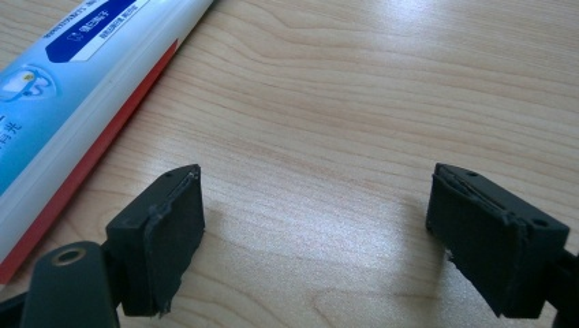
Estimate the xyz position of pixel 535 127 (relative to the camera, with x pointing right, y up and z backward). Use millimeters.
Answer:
(103, 15, -123)

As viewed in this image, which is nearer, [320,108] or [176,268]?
[176,268]

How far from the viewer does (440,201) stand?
82 millimetres

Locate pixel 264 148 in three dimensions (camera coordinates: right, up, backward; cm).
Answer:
(-1.0, 0.6, -12.0)

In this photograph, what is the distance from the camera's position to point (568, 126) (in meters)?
0.123

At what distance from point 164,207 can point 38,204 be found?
5.4 cm

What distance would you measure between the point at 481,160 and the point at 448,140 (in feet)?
0.047

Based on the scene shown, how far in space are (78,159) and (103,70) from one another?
33 millimetres

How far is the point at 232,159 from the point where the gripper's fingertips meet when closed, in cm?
3.3

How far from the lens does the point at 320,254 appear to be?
0.327ft

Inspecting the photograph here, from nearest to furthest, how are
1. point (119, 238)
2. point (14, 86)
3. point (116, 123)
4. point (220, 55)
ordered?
point (119, 238)
point (14, 86)
point (116, 123)
point (220, 55)

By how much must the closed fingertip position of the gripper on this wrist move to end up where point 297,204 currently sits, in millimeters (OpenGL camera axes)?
(-6, -8, 4)

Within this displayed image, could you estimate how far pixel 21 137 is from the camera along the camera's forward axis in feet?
0.286

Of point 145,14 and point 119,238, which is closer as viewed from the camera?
point 119,238

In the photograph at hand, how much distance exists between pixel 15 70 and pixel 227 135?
71mm

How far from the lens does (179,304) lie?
0.093 m

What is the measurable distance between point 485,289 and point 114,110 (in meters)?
0.128

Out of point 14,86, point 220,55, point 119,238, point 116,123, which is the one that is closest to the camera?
point 119,238

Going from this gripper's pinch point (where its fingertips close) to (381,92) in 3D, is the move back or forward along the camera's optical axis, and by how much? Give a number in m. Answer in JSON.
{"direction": "forward", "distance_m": 0.021}

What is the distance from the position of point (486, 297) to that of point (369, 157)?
0.061m

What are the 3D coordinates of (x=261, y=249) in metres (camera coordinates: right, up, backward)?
(-0.009, -0.029, -0.101)

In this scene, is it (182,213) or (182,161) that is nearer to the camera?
(182,213)

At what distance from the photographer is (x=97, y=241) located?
103mm

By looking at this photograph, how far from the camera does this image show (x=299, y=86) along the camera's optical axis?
5.34 inches

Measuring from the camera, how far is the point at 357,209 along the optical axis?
4.22 inches

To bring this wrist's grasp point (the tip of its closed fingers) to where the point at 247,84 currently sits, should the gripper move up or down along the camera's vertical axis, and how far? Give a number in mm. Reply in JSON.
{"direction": "up", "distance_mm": 43}

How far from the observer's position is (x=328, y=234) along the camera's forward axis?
0.103 m
